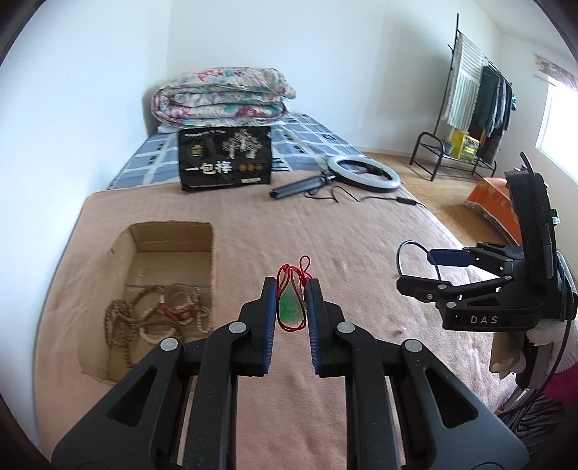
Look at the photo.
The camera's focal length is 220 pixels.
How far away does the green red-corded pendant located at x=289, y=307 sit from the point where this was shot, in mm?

Depth: 118 mm.

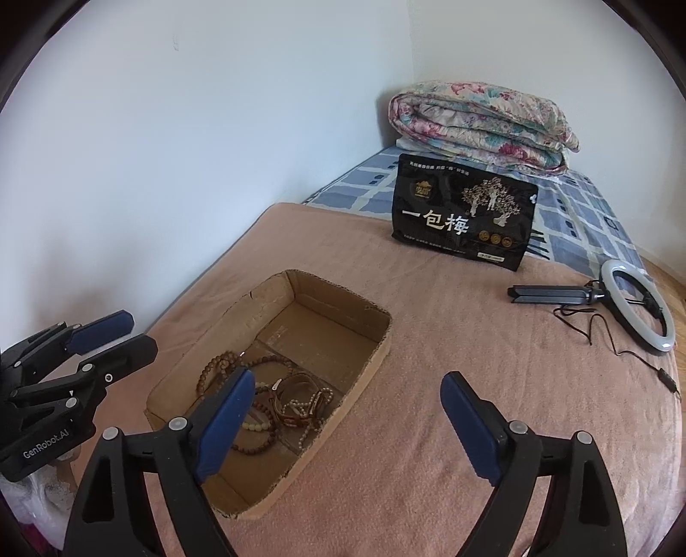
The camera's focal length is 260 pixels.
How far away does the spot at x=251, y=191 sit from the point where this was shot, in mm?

Depth: 513 mm.

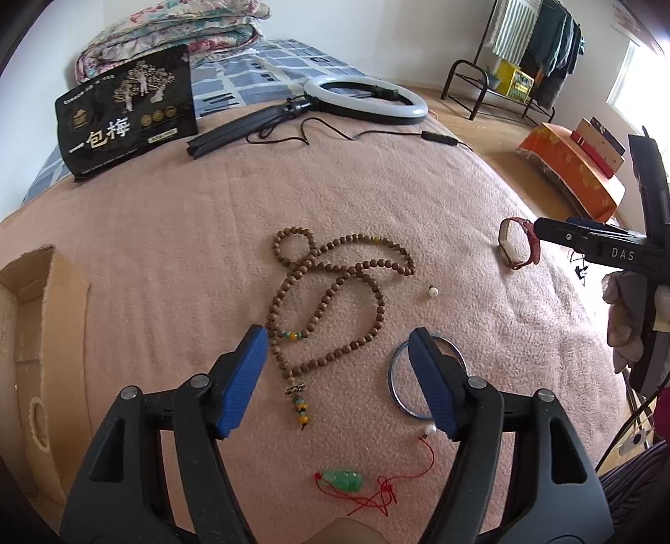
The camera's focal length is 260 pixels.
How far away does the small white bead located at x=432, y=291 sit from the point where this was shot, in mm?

Depth: 213 mm.

